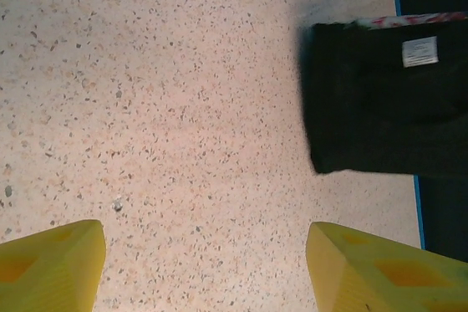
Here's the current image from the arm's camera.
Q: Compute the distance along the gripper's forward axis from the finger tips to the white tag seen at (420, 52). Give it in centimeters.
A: Looks like 23.9 cm.
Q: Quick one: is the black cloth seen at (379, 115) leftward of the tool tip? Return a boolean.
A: false
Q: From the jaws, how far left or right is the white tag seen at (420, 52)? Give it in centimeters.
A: Something like 20.4 cm to the right.
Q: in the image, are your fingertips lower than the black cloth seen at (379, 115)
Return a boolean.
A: True.
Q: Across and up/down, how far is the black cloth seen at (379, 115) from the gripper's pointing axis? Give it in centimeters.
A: Shift 17.8 cm to the right and 7.4 cm down.
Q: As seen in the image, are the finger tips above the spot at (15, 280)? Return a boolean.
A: True.
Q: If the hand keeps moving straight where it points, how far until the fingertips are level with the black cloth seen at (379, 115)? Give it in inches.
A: 9.1 in more.
